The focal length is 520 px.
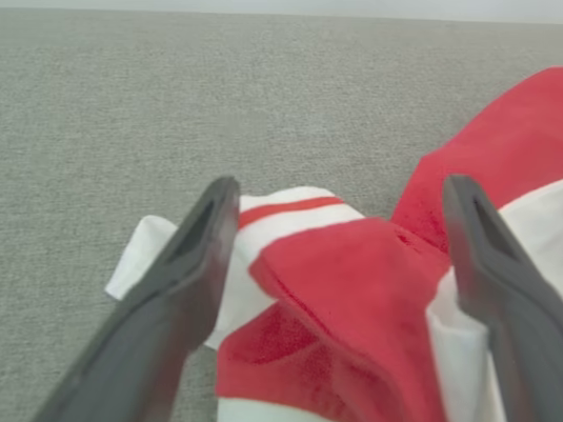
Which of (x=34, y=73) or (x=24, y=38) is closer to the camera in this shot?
(x=34, y=73)

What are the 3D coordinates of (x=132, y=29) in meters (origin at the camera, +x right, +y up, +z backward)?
(-0.108, 0.131, -0.370)

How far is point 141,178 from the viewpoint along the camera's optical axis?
0.812 ft

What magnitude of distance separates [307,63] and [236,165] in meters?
0.118

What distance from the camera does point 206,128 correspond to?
275mm

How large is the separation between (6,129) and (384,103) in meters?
0.205

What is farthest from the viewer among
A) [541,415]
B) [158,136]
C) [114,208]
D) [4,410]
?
[158,136]

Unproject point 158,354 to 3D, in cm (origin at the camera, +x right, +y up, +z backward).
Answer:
(-1.6, -1.9, -7.5)

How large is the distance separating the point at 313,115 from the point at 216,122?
5.4 centimetres

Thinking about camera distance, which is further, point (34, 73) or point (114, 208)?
point (34, 73)

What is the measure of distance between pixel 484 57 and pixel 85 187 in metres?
0.291

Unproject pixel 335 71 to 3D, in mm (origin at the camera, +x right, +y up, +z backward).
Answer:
(35, 92, -331)

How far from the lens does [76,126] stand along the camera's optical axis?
273mm

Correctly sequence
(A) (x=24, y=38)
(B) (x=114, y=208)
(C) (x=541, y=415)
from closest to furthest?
(C) (x=541, y=415) → (B) (x=114, y=208) → (A) (x=24, y=38)

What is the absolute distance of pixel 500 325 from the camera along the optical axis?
2.98 inches

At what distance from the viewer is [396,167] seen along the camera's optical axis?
0.853 feet

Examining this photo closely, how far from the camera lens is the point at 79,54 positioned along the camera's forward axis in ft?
1.095

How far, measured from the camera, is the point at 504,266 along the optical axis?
0.079 meters

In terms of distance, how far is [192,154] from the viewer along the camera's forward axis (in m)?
0.260

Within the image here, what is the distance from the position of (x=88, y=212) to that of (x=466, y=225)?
0.184 m

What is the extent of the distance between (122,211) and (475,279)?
0.182m

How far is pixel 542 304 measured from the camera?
7.2 centimetres

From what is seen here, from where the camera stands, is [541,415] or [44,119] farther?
[44,119]
